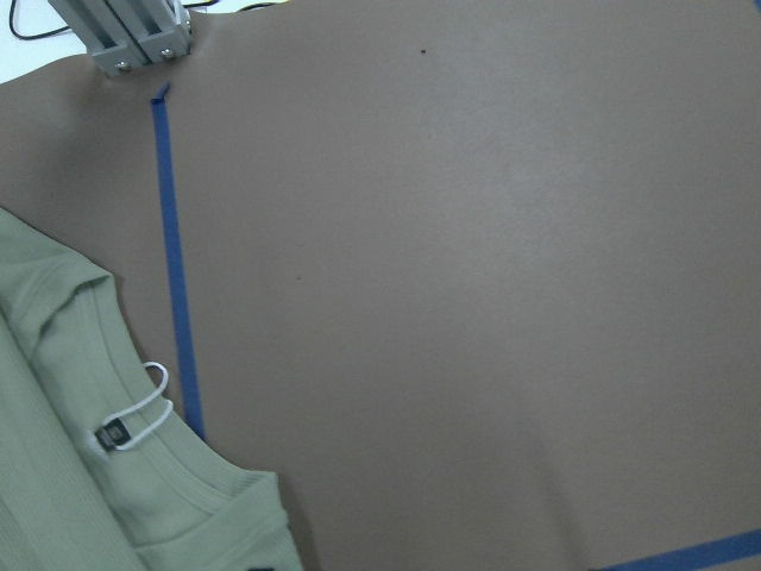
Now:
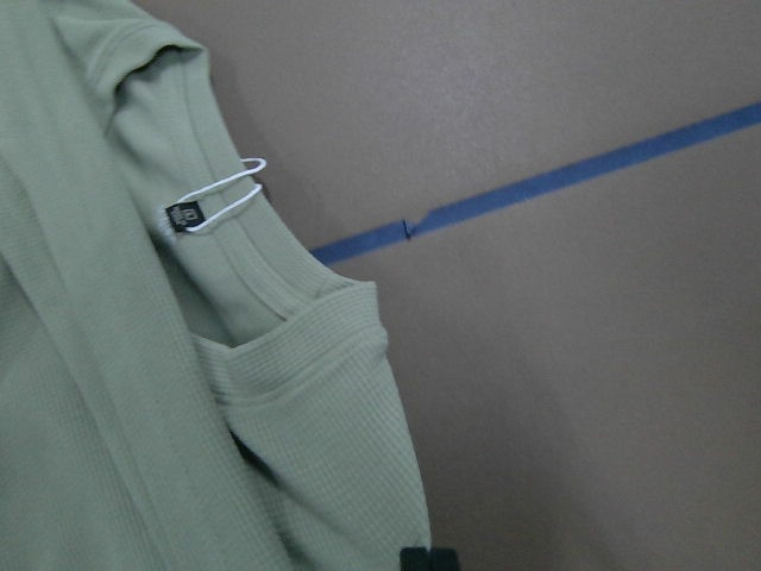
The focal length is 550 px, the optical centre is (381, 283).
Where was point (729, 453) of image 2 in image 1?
out of view
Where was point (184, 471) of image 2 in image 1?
out of view
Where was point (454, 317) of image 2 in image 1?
out of view
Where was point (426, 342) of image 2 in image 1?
out of view
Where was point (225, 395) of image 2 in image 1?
out of view
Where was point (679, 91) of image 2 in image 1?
out of view
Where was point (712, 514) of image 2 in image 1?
out of view
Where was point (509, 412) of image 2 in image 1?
out of view
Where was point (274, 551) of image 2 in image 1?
out of view
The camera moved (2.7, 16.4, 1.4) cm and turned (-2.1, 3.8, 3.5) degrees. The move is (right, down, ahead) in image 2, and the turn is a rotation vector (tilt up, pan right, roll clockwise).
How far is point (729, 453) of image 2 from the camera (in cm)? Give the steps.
In image 1: out of view, so can't triangulate
Estimated depth ≈ 20.9 cm
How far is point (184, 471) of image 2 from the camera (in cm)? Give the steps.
In image 1: out of view, so can't triangulate
Estimated depth ≈ 20.4 cm
